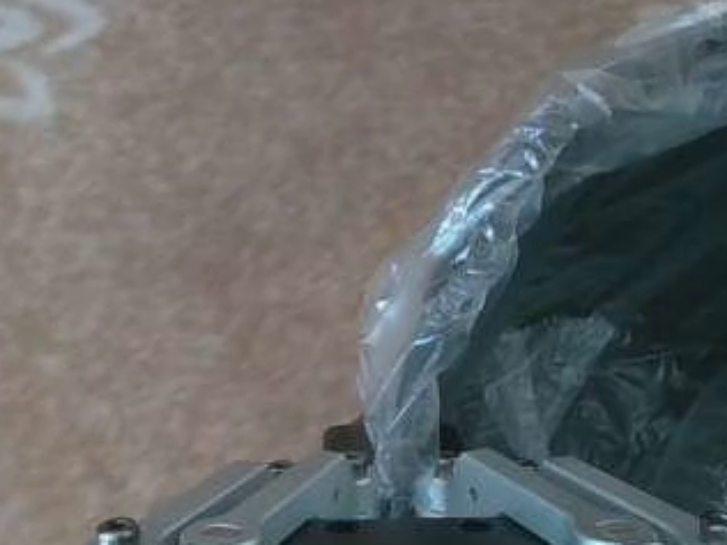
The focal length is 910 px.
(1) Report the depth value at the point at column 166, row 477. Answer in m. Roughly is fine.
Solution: Approximately 0.41 meters
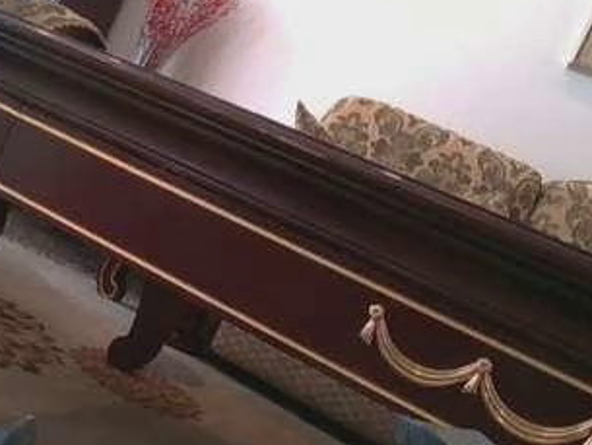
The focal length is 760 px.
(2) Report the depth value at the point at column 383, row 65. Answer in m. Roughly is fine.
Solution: Approximately 2.97 meters
